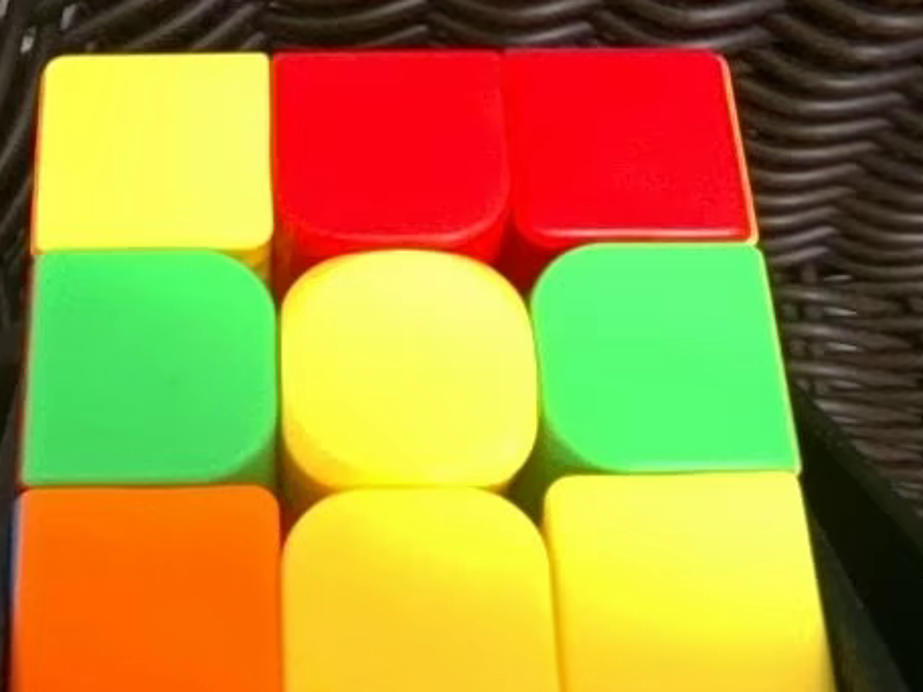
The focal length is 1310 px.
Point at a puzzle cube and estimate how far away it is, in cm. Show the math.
Pixel: (405, 413)
Opposite edges: (282, 375), (537, 366)
Span in the image = √((537 - 282)² + (375 - 366)²) = 255 px
Real span ≈ 1.9 cm
Depth = focal length · real span / span in the image = 1310 · 1.9 / 255 = 9.8 cm
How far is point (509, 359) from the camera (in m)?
0.099
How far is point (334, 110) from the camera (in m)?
0.107
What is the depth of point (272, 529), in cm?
9.4
